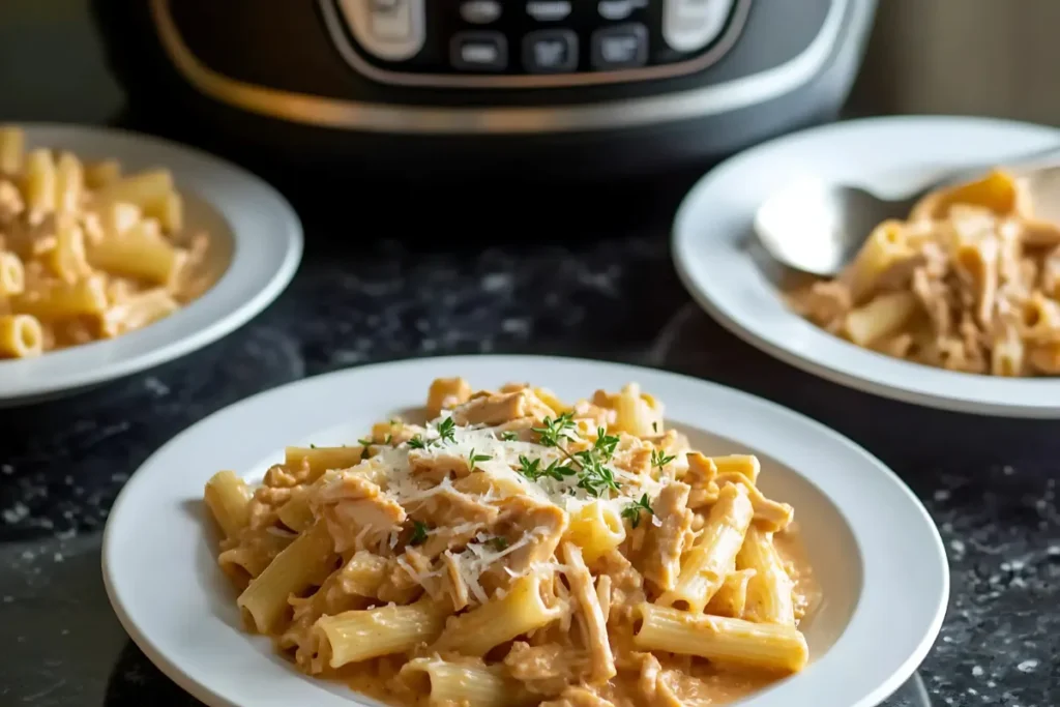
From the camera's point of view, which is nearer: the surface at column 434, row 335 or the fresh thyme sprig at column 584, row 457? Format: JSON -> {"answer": "fresh thyme sprig at column 584, row 457"}
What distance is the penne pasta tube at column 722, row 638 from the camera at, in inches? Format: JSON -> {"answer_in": 22.0}
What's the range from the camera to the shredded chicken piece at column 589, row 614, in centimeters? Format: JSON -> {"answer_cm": 55.3}
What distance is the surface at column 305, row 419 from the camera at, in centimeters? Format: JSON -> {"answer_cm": 65.6}
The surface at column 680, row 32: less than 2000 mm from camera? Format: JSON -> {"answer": true}
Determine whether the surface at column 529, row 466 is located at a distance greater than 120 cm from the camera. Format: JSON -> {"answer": false}
